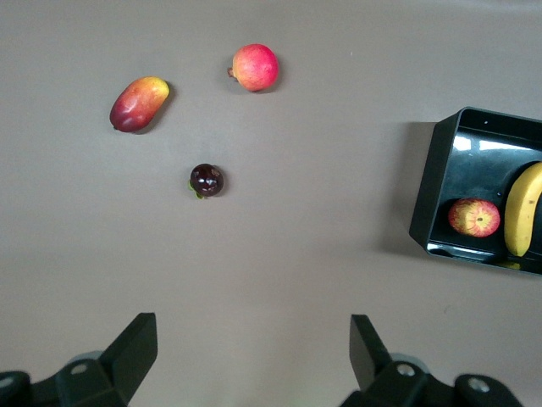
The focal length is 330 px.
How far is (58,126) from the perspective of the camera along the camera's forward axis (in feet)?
2.063

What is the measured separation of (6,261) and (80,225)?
177 mm

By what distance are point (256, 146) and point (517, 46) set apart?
504 millimetres

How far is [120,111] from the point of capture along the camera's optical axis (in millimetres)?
572

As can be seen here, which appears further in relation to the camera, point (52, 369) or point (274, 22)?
point (52, 369)

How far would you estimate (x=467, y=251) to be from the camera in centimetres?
63.4

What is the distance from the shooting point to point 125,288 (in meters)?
0.667

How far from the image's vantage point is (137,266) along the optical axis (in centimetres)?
66.0

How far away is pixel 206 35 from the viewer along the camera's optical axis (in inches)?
23.64

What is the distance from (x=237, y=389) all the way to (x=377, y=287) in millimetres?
363

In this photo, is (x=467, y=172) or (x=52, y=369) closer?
(x=467, y=172)

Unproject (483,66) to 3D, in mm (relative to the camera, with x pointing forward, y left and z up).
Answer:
(591, -381, 255)

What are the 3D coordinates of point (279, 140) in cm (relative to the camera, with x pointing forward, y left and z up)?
(61.9, -1.2, 12.6)

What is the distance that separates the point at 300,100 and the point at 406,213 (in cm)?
29.6

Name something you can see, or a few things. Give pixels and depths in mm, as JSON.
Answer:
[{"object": "box", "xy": [433, 182], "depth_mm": 561}]

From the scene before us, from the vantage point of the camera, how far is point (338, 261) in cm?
64.5

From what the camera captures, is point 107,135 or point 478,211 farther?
point 107,135

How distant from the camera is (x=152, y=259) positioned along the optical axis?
0.657 meters
